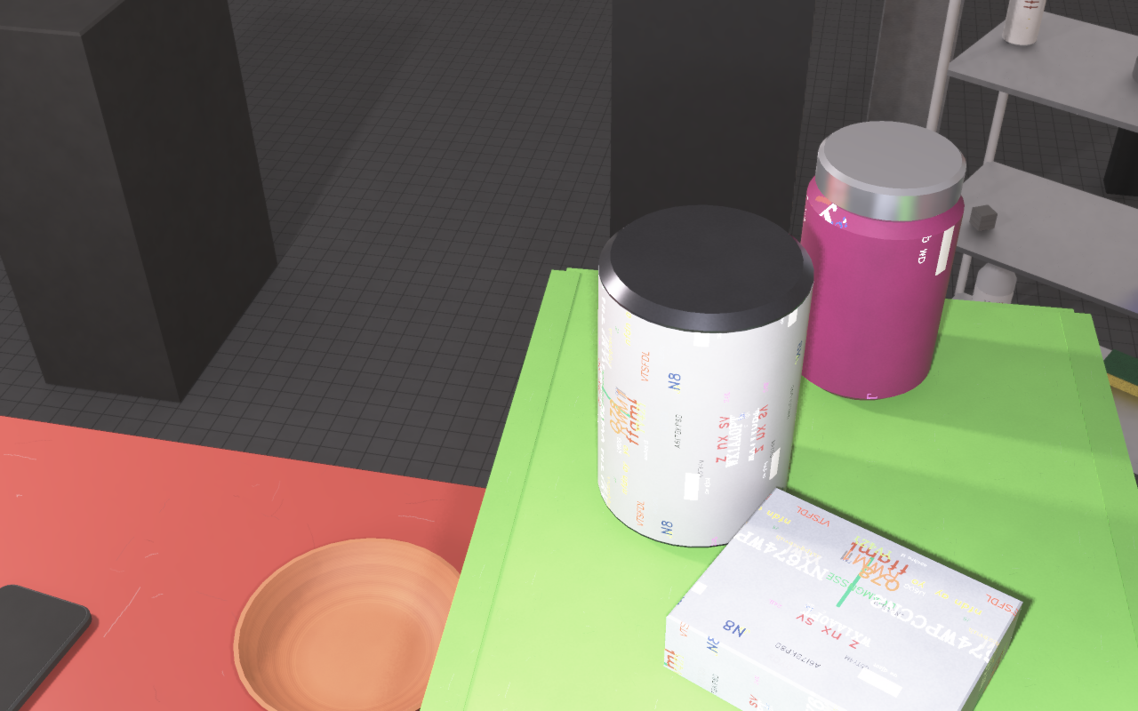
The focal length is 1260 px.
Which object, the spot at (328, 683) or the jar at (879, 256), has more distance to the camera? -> the spot at (328, 683)
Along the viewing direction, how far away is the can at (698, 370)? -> 41.7 centimeters
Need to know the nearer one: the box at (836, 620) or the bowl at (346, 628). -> the box
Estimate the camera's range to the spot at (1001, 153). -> 291.9 centimeters
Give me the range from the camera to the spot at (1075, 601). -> 45.3 centimeters
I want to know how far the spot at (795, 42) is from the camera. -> 207.1 centimeters
